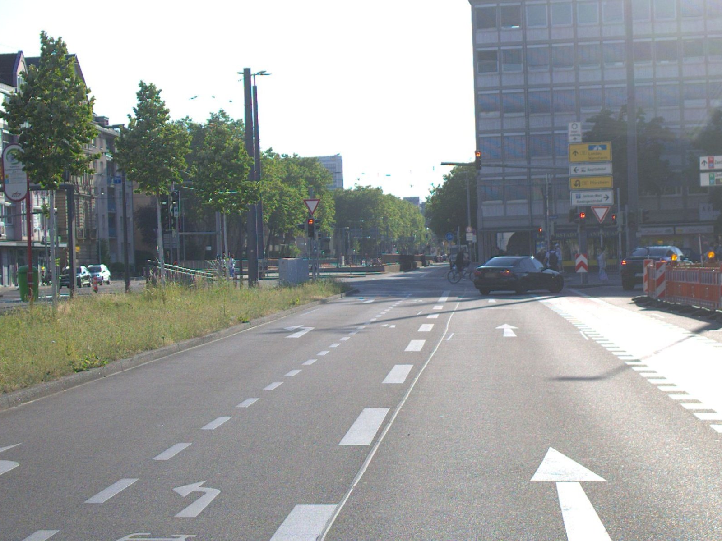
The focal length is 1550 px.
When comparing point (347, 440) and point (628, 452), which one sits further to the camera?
point (347, 440)

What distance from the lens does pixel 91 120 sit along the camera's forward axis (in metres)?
28.4

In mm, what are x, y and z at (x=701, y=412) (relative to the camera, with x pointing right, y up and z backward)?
(3319, -1375, -15149)

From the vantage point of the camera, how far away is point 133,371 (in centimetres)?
2019

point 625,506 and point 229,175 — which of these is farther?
point 229,175

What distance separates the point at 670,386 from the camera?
18105mm

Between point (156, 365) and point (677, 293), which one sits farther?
point (677, 293)

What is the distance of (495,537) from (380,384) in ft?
32.7

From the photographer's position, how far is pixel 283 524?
8.80 meters

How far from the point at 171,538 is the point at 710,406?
847cm

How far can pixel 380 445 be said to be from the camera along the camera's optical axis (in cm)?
1249

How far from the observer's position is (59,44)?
28.8 meters

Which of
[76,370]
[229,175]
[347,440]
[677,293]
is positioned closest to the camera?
[347,440]

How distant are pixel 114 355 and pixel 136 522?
39.2 feet

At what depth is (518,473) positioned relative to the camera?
1088 centimetres

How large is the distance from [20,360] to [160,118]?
18903mm

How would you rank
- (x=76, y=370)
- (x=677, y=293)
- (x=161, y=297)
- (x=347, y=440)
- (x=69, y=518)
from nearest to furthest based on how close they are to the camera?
(x=69, y=518) → (x=347, y=440) → (x=76, y=370) → (x=161, y=297) → (x=677, y=293)

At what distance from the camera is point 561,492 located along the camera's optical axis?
9950 mm

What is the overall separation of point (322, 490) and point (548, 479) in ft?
5.19

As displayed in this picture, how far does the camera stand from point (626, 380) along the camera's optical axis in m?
18.9

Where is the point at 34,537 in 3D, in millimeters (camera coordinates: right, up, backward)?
(-1801, -1462, -8500)

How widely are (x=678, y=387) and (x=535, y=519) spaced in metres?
9.25

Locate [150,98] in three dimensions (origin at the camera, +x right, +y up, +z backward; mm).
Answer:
(-5235, 4248, -38403)
